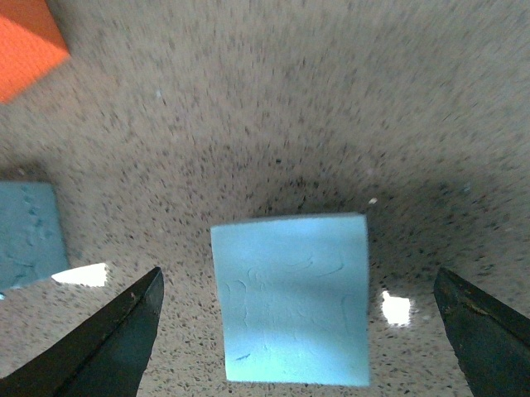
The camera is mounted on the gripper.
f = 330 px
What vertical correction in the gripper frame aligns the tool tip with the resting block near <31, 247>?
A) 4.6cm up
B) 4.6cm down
B

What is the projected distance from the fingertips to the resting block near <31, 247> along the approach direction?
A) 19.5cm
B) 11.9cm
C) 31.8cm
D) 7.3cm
D

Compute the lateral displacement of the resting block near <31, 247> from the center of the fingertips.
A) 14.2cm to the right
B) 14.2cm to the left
B

